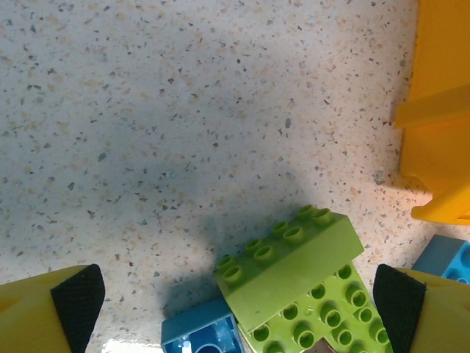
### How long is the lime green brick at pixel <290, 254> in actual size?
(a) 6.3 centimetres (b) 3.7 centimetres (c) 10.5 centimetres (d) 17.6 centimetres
a

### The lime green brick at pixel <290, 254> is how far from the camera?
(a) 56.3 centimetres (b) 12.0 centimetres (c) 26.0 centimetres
b

